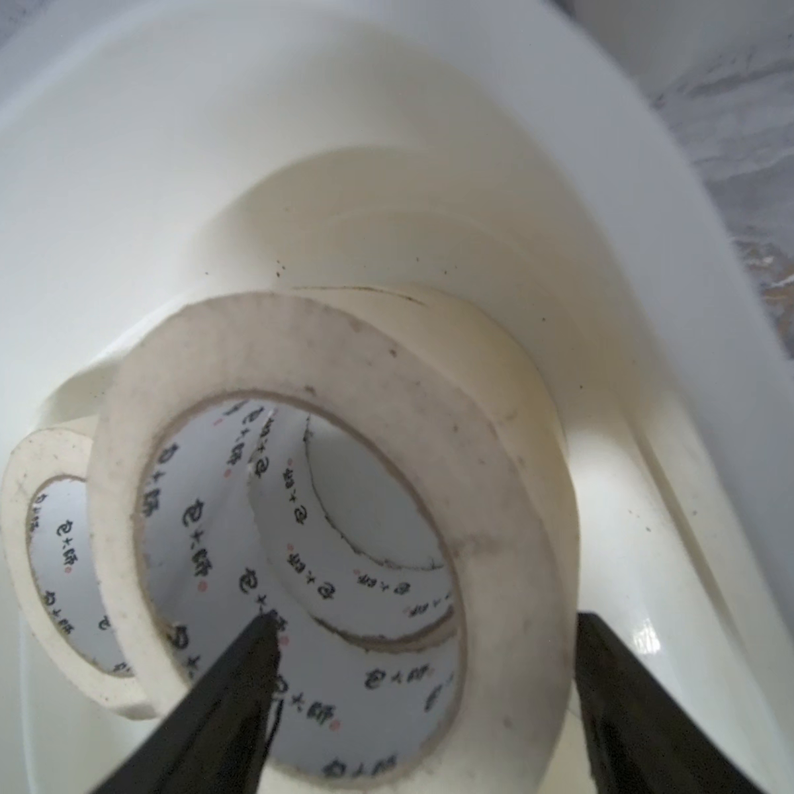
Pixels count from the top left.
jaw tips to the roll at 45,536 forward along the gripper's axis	77 mm.
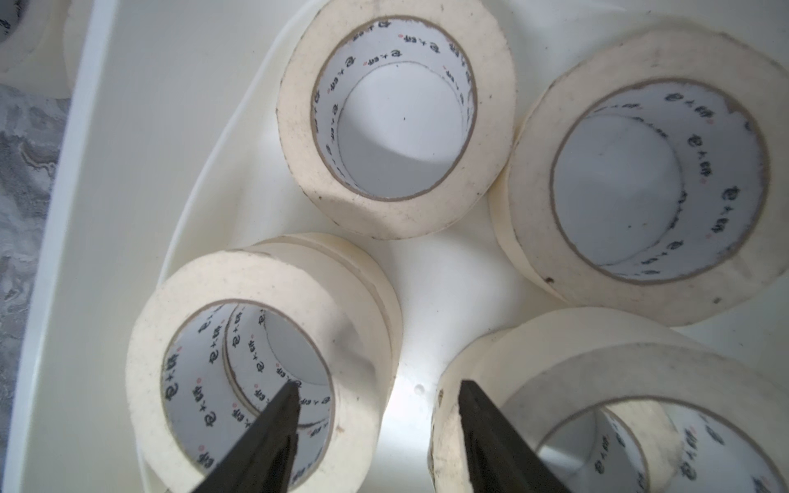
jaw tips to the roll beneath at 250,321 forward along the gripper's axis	68 mm.
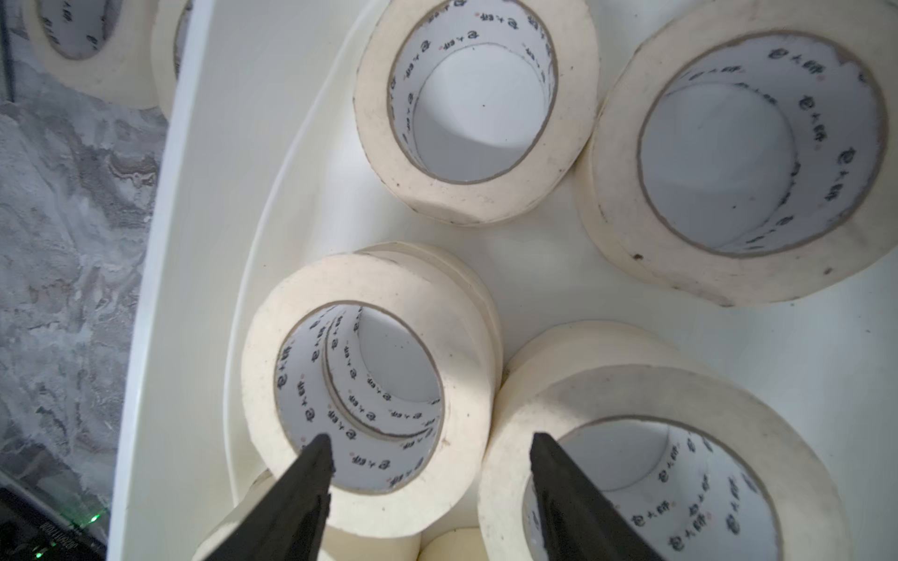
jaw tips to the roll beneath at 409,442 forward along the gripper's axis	47 mm.
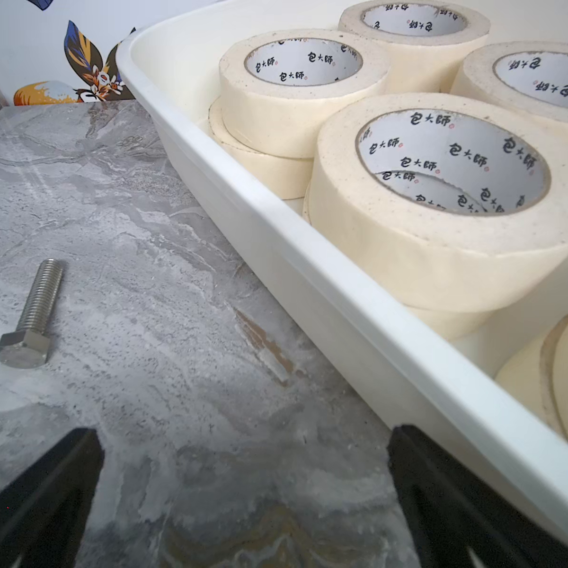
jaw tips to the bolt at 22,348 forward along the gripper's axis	65 mm.
